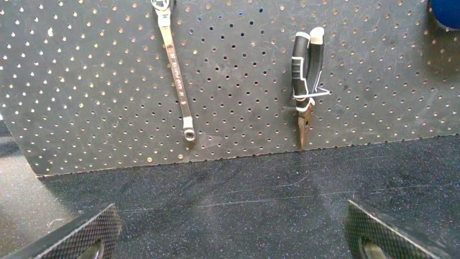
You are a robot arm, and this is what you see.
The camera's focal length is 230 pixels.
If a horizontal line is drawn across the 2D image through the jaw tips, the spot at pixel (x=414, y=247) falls below it.
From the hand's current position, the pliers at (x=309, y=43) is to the right.
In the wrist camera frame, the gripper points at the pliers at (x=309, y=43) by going up.
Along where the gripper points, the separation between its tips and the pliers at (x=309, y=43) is 238 mm.
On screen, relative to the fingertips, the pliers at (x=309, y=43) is higher.
